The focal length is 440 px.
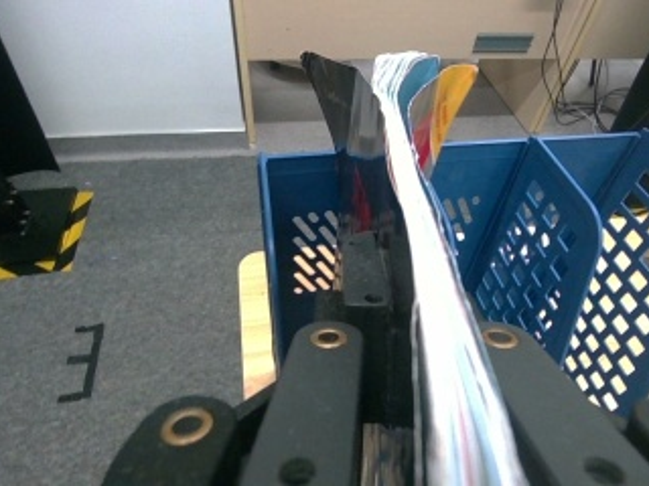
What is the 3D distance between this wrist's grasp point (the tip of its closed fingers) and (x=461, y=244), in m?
0.237

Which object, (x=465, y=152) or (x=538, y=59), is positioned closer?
(x=465, y=152)

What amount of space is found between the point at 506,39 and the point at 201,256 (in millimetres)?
1262

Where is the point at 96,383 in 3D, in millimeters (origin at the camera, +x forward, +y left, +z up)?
(1044, 531, -329)

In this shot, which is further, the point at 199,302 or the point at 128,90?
the point at 128,90

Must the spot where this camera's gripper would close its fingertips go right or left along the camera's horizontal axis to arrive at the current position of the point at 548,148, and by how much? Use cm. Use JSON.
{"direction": "right", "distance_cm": 12.9}

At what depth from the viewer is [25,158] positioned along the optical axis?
126.7cm

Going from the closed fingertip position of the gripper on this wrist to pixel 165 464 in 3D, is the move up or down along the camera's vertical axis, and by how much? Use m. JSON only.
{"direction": "down", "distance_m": 0.019}

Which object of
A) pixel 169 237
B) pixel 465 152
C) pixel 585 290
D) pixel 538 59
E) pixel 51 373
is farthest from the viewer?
pixel 538 59

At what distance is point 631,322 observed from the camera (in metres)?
0.300

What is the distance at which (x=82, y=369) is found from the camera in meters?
1.065

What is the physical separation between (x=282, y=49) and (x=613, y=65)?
1.575 metres

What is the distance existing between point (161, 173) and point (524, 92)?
1.496 metres

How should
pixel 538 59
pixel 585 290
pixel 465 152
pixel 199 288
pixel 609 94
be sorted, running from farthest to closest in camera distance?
pixel 609 94 > pixel 538 59 > pixel 199 288 > pixel 465 152 > pixel 585 290

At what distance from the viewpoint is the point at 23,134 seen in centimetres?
121.2

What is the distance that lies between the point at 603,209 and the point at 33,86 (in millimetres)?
1622

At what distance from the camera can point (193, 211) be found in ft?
4.686

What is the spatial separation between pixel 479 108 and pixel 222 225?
126.6cm

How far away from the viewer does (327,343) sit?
74 millimetres

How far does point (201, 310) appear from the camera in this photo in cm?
118.5

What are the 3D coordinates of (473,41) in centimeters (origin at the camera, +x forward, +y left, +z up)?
(150.0, -51.8, 70.0)

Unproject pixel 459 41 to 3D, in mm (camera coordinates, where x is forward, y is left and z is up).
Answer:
(1494, -466, 696)

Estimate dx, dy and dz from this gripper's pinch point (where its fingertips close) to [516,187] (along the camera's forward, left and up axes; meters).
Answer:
(0.171, -0.112, 0.044)

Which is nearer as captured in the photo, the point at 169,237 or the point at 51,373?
the point at 51,373

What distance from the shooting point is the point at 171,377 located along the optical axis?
1.057 m

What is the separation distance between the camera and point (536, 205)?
10.51 inches

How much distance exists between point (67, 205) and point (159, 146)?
371 millimetres
